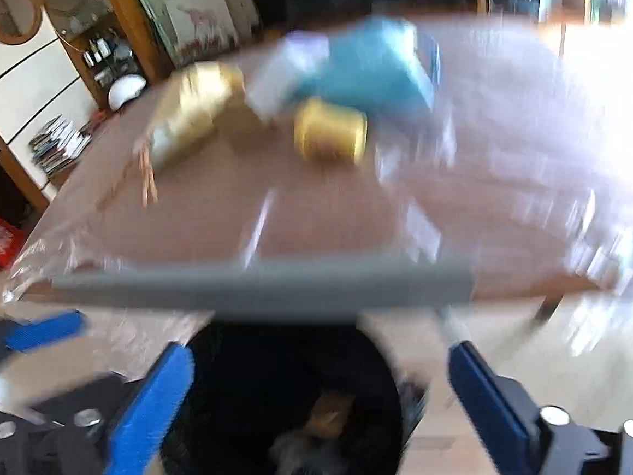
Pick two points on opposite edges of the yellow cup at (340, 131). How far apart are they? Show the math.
Actual span ≈ 5.1 cm
Edges: (293, 130), (367, 133)
Span in the image = √((367 - 293)² + (133 - 130)²) = 74 px
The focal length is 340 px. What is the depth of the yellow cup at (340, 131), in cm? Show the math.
Depth = focal length · actual span / span in the image = 340 · 5.1 / 74 = 23.4 cm
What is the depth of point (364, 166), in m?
0.23
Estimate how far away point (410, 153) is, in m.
0.23
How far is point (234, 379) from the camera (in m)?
0.35
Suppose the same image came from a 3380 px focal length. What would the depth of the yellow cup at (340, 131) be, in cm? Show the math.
Depth = focal length · actual span / span in the image = 3380 · 5.1 / 74 = 232.9 cm
